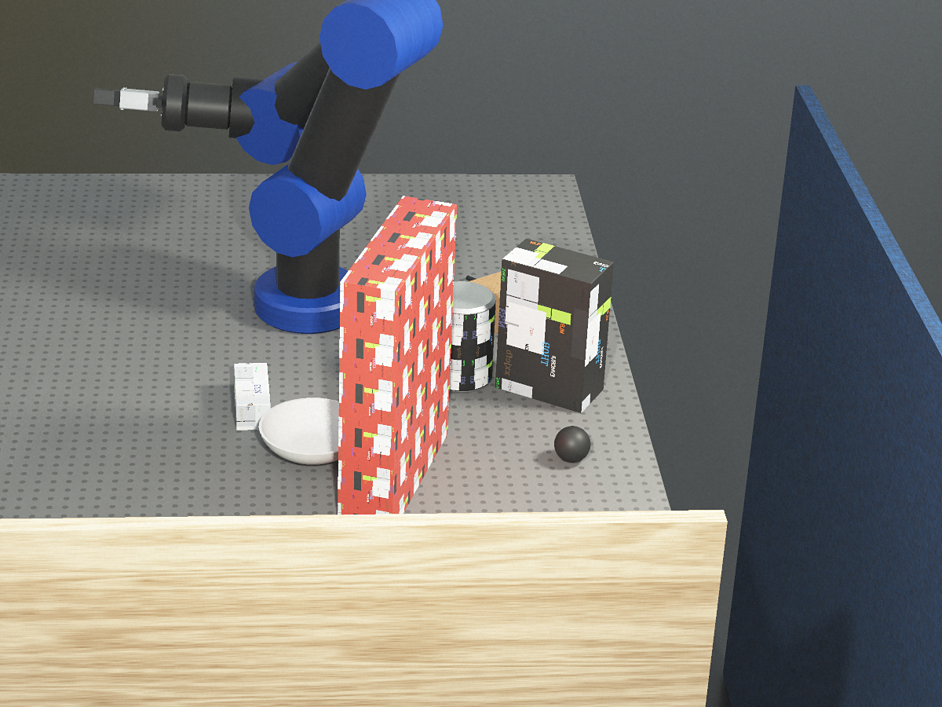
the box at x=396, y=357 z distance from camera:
7.0 feet
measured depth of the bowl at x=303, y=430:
7.8 feet
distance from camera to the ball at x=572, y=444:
7.6 feet
